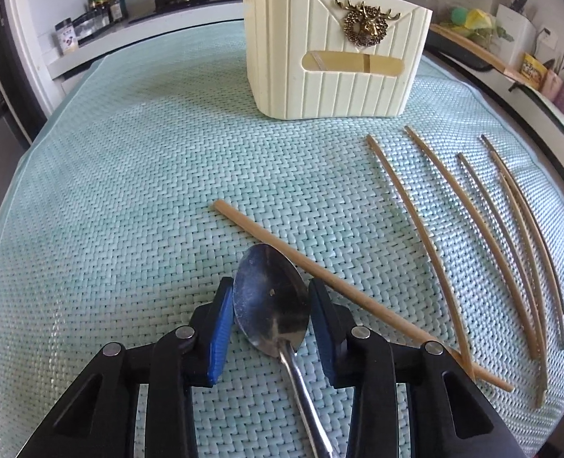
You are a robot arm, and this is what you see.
**Question:** Between the surface at (395, 173) and the surface at (202, 36), how much farther out is the latter?
A) 92.5 centimetres B) 21.4 centimetres C) 44.4 centimetres D) 10.3 centimetres
**Answer:** B

**Question:** Tell me how far into the scene the steel spoon located at (271, 303) sits, measured from the camera.
A) 5.1 centimetres B) 10.8 centimetres
**Answer:** B

**Question:** Find the depth of the surface at (423, 65).
A) 36.3 centimetres B) 55.7 centimetres
**Answer:** A

**Question:** What's the camera depth reading for the pale teal woven mat located at (144, 182)?
A) 16.8 centimetres B) 5.6 centimetres C) 9.7 centimetres
**Answer:** A

**Question:** How far is the surface at (417, 33) from me, looking through this camera?
A) 9.2 centimetres B) 14.1 centimetres C) 21.6 centimetres
**Answer:** B

**Question:** What is the distance between the camera and the surface at (340, 398)?
A) 21.0 centimetres B) 9.9 centimetres
**Answer:** B

